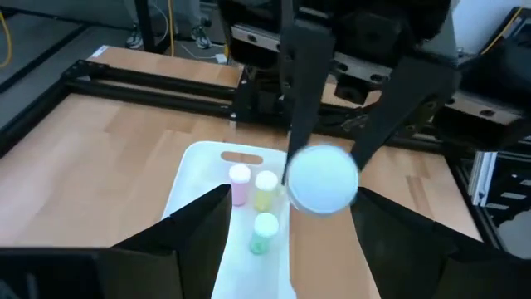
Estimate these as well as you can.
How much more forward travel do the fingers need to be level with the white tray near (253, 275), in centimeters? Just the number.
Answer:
15.5
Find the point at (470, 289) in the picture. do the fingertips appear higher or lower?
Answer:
higher
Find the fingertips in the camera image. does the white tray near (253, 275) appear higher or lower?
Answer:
lower
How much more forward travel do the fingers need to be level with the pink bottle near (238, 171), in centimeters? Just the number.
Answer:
21.7
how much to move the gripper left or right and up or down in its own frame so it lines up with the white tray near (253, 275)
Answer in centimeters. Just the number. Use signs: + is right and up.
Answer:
[-2.8, -19.2]
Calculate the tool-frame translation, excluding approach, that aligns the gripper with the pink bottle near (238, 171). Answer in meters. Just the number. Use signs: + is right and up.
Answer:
[-0.048, -0.084]
